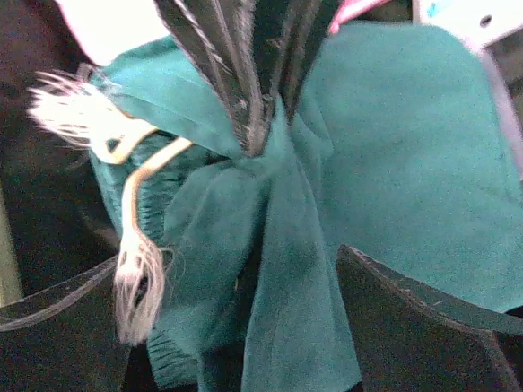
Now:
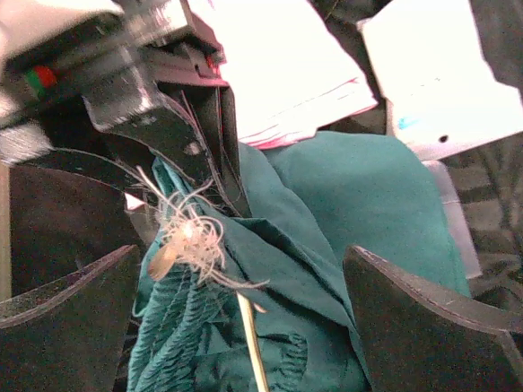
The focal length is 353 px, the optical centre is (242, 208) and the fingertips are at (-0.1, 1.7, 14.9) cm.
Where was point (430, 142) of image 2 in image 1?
[470, 28]
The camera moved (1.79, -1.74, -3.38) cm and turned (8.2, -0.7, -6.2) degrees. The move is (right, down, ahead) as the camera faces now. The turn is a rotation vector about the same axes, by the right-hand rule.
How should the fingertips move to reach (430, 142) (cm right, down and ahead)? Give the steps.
Same point in image 1: (470, 28)
Lens distortion: small
Without the rotation = (470, 28) rotated by (-8.2, 0.7, 6.2) degrees = (478, 111)
Parallax in x = 478 - 430 = 48 px
Pixels from centre = 478 - 242 = 236 px
Depth = (focal length * move right - pixels from centre * move ahead) / parallax = (353 * 1.79 - 236 * (-3.38)) / 48 = (631.87 - (-797.68)) / 48 = 1429.55 / 48 = 29.8 cm
Right of the camera = (x - centre x) * depth / focal length = (430 - 242) * 29.8 / 353 = 15.9 cm
Down from the camera = (y - centre y) * depth / focal length = (142 - 208) * 29.8 / 353 = -5.6 cm
From the fingertips = (right, down, depth) - fingertips = (15.9, -5.6, 29.8) - (-0.1, 1.7, 14.9) = (16.0, -7.3, 14.9) cm
Between the fingers? no
